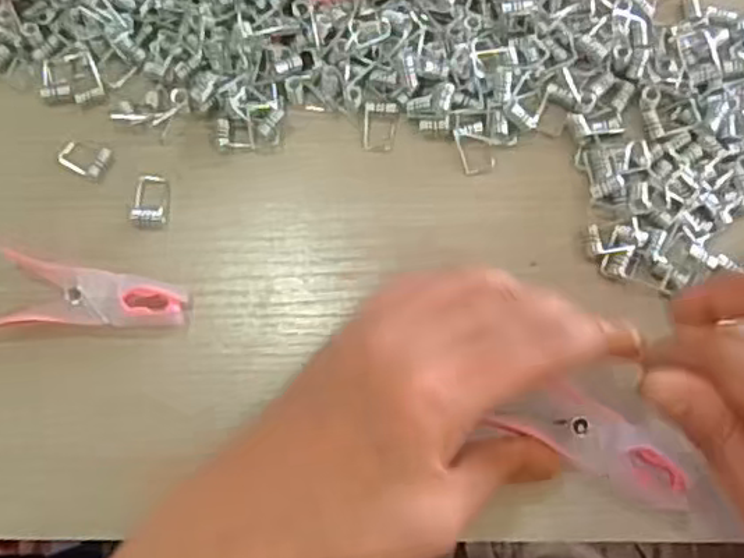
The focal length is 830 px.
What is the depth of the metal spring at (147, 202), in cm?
35.4
